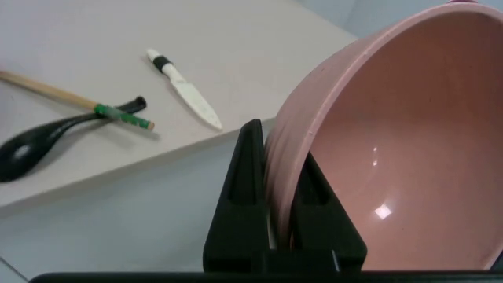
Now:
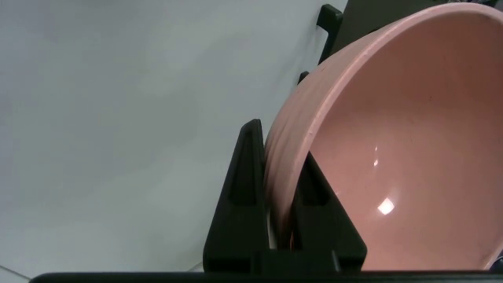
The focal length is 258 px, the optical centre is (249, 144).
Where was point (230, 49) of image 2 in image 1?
[200, 183]
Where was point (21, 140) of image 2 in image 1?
[88, 241]
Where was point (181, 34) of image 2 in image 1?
[173, 186]
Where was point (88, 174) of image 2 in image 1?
[112, 250]
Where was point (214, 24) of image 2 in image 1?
[191, 178]
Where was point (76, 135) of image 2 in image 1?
[113, 234]
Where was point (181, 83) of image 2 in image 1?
[171, 203]
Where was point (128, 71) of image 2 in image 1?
[145, 205]
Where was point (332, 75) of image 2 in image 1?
on the gripper
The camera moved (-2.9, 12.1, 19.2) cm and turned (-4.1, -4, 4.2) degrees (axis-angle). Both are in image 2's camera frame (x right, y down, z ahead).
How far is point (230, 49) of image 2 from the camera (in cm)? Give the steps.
Same point in image 1: (200, 183)
Lens distortion: small
Corrected for the turn = (200, 183) rotated by (4.1, 4, -4.2) degrees = (221, 167)
Shift in y = 167 - 49 = 118 px
Pixels from centre = 167 - 144 = 23 px
Depth = (focal length * move down - pixels from centre * move ahead) / shift = (258 * 12.1 - 23 * 19.2) / 118 = (3121.8 - 441.6) / 118 = 2680.2 / 118 = 22.7 cm
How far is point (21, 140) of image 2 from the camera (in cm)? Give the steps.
Same point in image 1: (88, 241)
Lens distortion: small
Corrected for the turn = (88, 241) rotated by (4.1, 4, -4.2) degrees = (122, 227)
Shift in x = 122 - 21 = 101 px
Pixels from centre = 122 - 249 = -127 px
Depth = (focal length * move right - pixels from centre * move ahead) / shift = (258 * (-2.9) - (-127) * 19.2) / 101 = (-748.2 - (-2438.4)) / 101 = 1690.2 / 101 = 16.7 cm
